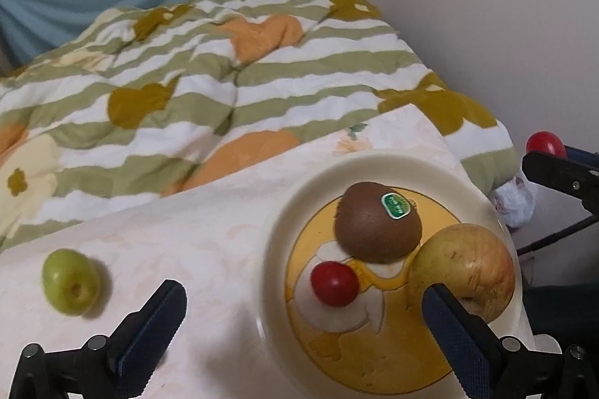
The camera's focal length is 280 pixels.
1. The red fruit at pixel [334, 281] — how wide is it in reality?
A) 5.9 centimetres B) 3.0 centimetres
B) 3.0 centimetres
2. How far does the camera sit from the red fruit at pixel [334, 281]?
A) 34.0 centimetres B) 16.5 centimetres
B) 16.5 centimetres
